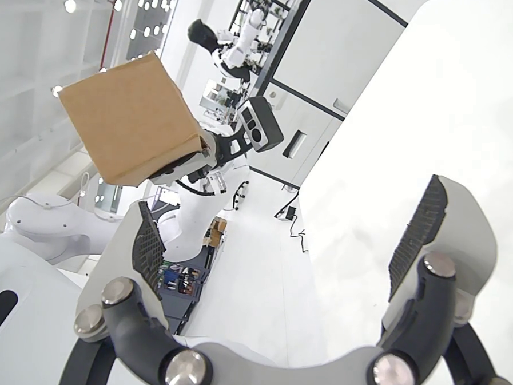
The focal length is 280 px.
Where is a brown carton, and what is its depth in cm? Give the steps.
Position in the image: (132, 120)
Endpoints: (84, 146), (180, 92)
Apparent size = √((180 - 84)² + (146 - 92)²) = 110 px
True size ≈ 8.5 cm
Depth = focal length · true size / apparent size = 280 · 8.5 / 110 = 21.6 cm
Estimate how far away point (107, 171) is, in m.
0.216
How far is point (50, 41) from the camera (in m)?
4.697
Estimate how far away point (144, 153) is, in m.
0.224
